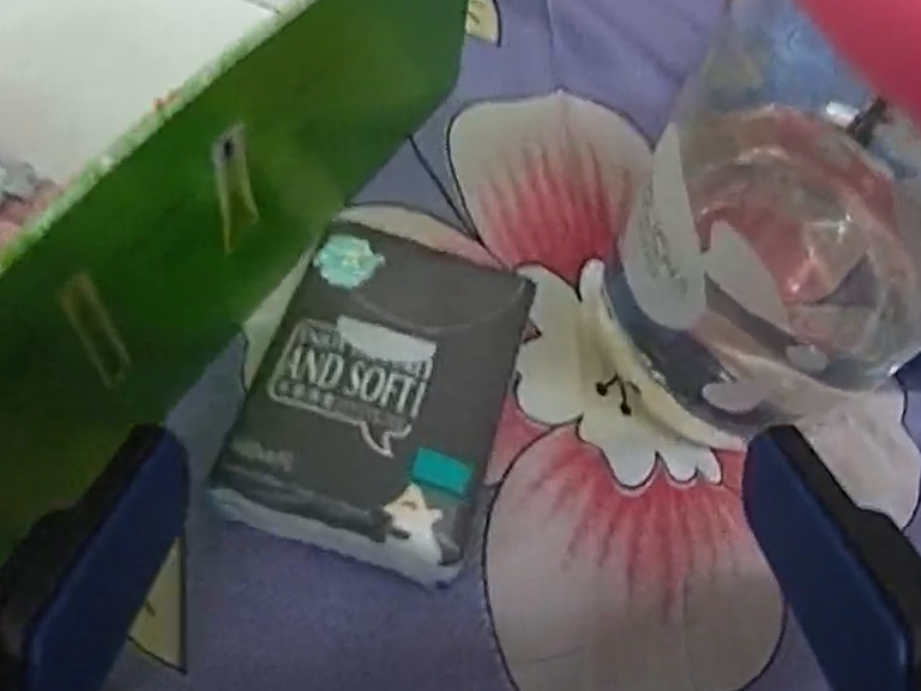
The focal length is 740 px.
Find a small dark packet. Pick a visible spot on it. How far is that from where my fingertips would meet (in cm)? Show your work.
Where the fingertips would meet: pixel (461, 434), depth ~ 13.1 cm
Small dark packet: pixel (360, 442), depth ~ 12.8 cm
Forward = object depth - fingertip depth = 12.8 - 13.1 = -0.3 cm
Right of the fingertips ~ -1.8 cm
Down from the fingertips ~ 0.1 cm
Total distance = sqrt(forward**2 + right**2 + down**2) = sqrt((-0.3)**2 + (-1.8)**2 + 0.1**2) = 1.8 cm
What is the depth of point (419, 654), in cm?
12.4
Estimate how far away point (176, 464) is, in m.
0.10
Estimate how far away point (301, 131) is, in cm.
14.5
